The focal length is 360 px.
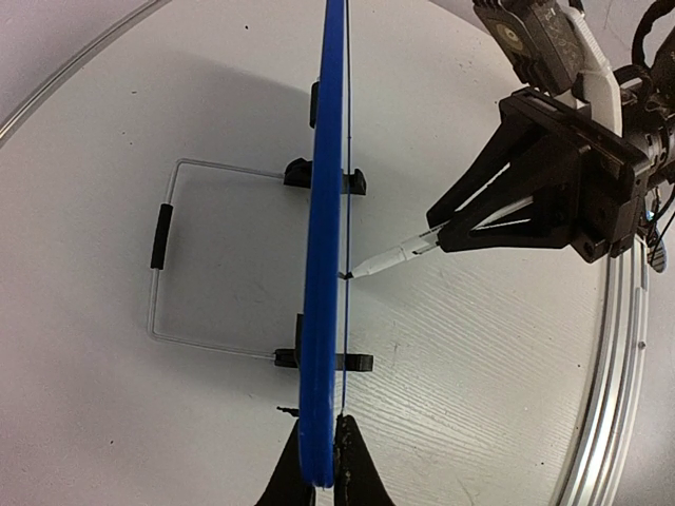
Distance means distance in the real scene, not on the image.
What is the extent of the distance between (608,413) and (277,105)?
1.662 feet

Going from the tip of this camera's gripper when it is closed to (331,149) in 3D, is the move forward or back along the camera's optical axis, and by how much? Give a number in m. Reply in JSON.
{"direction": "back", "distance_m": 0.023}

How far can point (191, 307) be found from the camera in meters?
0.27

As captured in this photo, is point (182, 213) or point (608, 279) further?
point (608, 279)

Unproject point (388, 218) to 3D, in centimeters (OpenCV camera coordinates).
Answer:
(5.6, -2.6, 33.2)

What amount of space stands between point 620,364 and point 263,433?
1.341 feet

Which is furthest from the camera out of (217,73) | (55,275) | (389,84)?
(389,84)

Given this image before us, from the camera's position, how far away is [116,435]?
0.22 meters

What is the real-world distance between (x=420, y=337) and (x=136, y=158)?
307 mm

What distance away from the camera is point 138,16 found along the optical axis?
378 millimetres

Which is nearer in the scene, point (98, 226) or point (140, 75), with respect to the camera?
point (98, 226)

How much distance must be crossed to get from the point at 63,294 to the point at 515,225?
336mm

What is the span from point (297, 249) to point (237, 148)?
116 millimetres

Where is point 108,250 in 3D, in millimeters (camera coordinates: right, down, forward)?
(-188, 3, 267)

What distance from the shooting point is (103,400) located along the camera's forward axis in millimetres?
224

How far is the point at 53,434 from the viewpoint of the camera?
20.2cm

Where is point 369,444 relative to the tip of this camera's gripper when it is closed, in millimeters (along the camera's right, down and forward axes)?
(32, 105, 161)

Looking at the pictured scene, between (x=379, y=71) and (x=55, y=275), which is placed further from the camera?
(x=379, y=71)

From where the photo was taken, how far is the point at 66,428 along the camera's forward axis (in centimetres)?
20.7

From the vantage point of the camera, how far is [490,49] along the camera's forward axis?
500mm

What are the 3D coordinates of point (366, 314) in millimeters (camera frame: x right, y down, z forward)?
(32, 57, 294)

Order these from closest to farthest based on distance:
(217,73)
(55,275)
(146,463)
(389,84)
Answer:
(146,463) → (55,275) → (217,73) → (389,84)

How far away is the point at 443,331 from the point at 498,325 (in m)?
0.06

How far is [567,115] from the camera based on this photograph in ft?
0.51

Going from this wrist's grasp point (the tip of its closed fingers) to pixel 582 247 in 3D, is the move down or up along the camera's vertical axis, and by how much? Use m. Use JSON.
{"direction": "up", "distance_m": 0.051}

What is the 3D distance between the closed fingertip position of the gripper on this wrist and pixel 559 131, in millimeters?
170

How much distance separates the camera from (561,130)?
15.0 centimetres
